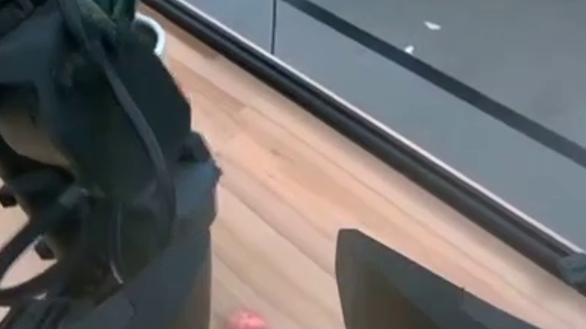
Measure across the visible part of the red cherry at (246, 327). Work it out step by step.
Physical span ≈ 3.3 cm
Opposite edges: (226, 327), (265, 327)
Span in pixels = 265 − 226 = 39 px
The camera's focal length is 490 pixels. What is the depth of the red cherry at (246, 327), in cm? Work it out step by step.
Depth = focal length × physical span ÷ span in pixels = 490 × 3.3 ÷ 39 = 41.5 cm
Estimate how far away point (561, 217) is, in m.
1.484
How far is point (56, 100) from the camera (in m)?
0.191
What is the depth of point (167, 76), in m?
0.227
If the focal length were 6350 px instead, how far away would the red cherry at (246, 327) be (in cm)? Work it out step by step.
Depth = focal length × physical span ÷ span in pixels = 6350 × 3.3 ÷ 39 = 537.3 cm
